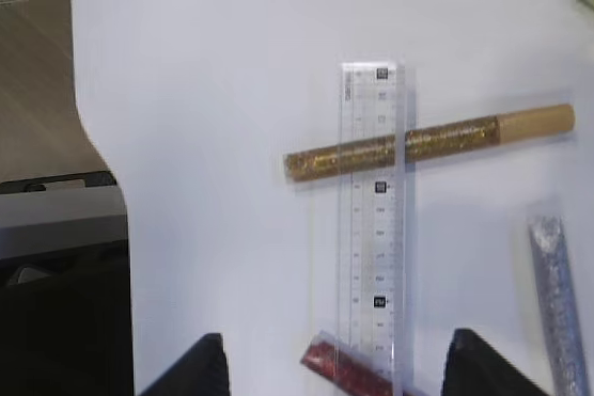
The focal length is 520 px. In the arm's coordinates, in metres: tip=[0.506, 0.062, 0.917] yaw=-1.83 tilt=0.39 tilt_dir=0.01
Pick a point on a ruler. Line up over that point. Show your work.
Ruler: pixel (372, 239)
Going straight down, the gripper lands at: (358, 276)
Gap right in the picture: about 0.007 m
Gap up in the picture: about 0.017 m
Picture right, in the arm's axes = (cos(yaw), sin(yaw)) = (cos(-1.83), sin(-1.83)) = (-0.256, -0.967)
Picture up, in the arm's axes = (-sin(yaw), cos(yaw)) = (0.967, -0.256)
Move = gap right * picture right + gap up * picture up = 0.007 * (-0.256, -0.967) + 0.017 * (0.967, -0.256) = (0.015, -0.011) m
New position = tip + move = (0.506, 0.062) + (0.015, -0.011) = (0.521, 0.051) m
Distance to move = sqrt(0.015^2 + (-0.011)^2) = 0.019 m
Lined up before the move (within 0.02 m)? 0.019 < 0.02, so yes
